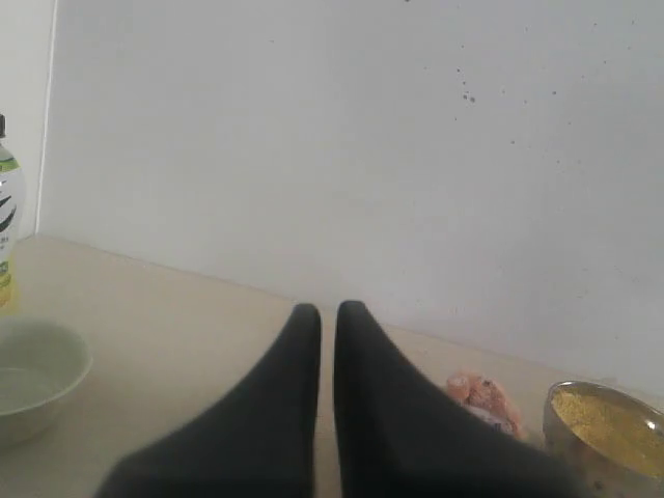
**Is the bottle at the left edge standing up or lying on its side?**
Standing upright

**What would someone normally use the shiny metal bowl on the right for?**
Holding or mixing food

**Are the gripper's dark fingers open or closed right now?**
The gripper looks nearly closed, with only a narrow gap between its fingertips.

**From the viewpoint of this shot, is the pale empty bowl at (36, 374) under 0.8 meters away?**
yes

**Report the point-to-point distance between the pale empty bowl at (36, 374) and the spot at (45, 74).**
approx. 0.412 meters

